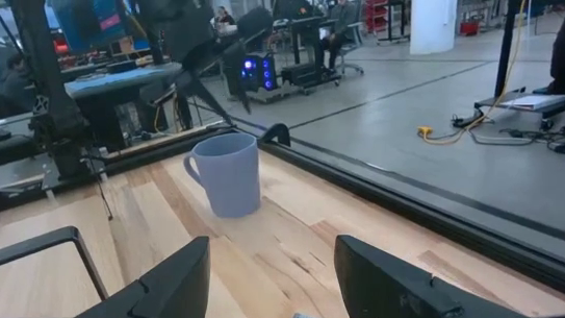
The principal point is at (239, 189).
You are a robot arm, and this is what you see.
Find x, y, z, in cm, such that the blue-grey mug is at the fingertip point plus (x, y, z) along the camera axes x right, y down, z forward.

[-0.9, -0.1, 36.0]

